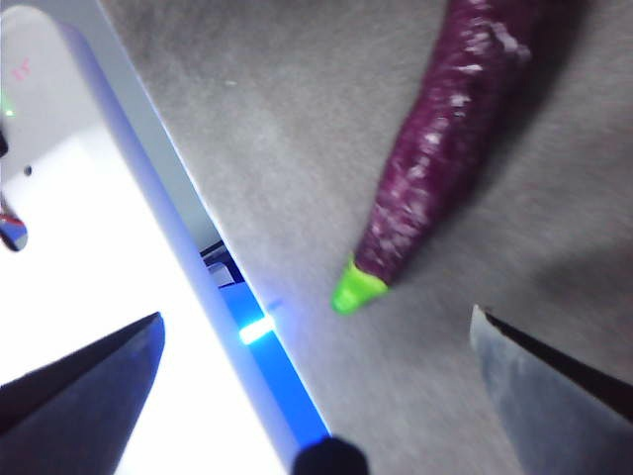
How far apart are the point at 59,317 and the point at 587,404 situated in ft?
0.846

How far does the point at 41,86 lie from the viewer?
0.244m

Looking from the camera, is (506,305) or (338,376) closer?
(506,305)

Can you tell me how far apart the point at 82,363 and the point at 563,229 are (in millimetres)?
173

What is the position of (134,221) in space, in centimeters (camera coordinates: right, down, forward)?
(-10.0, -0.8, 23.5)

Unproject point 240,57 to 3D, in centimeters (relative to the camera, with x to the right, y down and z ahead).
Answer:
(-3.9, -8.4, 21.2)

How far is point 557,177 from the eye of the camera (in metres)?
0.180

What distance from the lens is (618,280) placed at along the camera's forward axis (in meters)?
0.177

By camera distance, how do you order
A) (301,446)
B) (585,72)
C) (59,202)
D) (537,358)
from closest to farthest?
(537,358)
(585,72)
(301,446)
(59,202)

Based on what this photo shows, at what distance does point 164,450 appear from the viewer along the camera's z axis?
0.782 ft

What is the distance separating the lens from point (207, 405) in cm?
23.1

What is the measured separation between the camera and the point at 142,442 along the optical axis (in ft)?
0.794

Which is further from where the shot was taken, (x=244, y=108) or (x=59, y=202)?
(x=59, y=202)

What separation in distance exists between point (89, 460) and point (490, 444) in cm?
16.5

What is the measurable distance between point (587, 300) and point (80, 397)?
18.0 cm

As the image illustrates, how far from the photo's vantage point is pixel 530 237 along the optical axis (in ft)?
0.605

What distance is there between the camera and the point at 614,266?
17.7 cm

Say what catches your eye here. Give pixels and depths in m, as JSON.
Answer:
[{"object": "eggplant", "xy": [445, 148], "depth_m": 0.161}]
